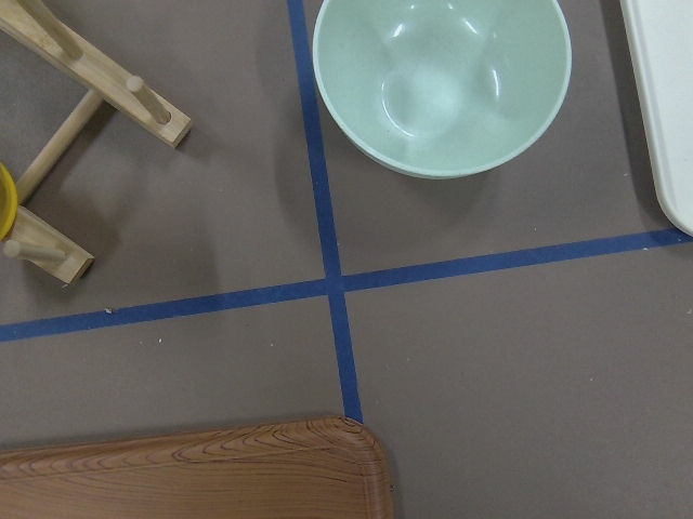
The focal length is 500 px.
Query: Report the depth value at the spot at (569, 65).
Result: Looks like 25 cm.
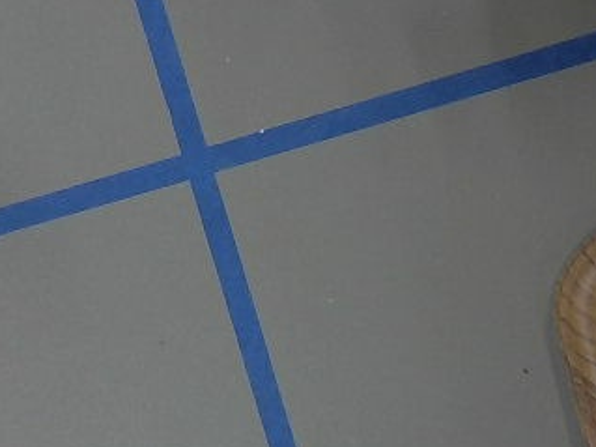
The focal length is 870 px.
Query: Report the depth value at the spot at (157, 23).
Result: Looks like 33 cm.
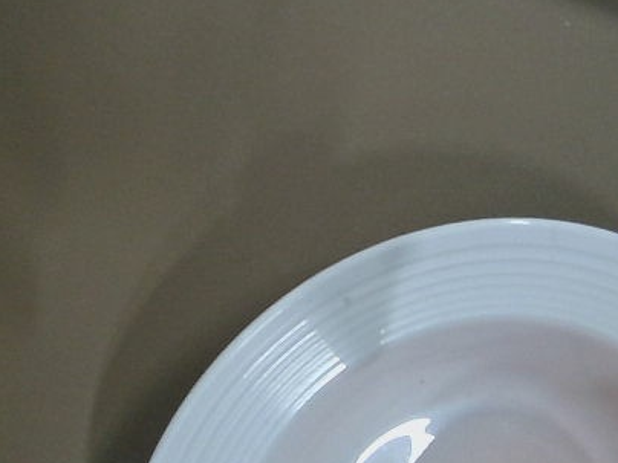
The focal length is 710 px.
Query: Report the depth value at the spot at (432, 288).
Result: Looks like 20 cm.
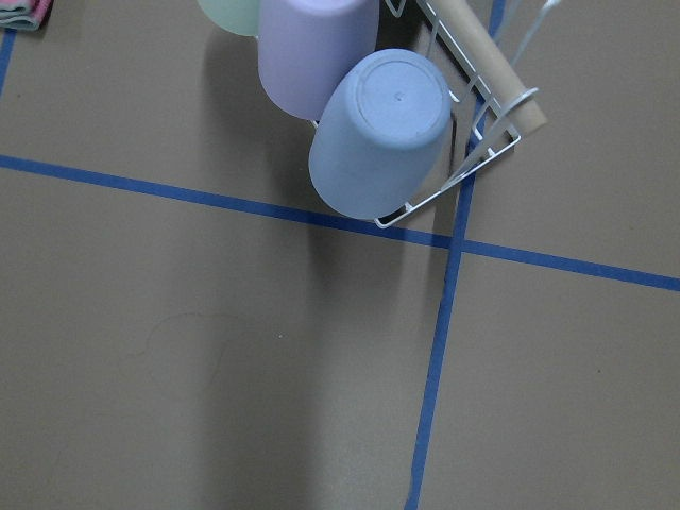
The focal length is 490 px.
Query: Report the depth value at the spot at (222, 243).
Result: Looks like 40 cm.
